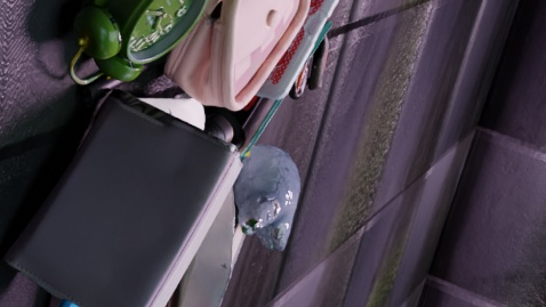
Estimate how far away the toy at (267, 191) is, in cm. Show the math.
Opposite edges: (282, 149), (258, 241)
True size across the view: about 12.4 cm
Size in the image = sqrt((282 - 258)^2 + (241 - 149)^2) = 95 px
Focal length: about 1050 px
Depth = focal length * true size / size in the image = 1050 * 12.4 / 95 = 137.1 cm
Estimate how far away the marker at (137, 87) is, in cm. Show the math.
Opposite edges: (75, 88), (176, 88)
True size across the view: about 9.7 cm
Size in the image = 176 - 75 = 101 px
Depth = focal length * true size / size in the image = 1050 * 9.7 / 101 = 100.8 cm
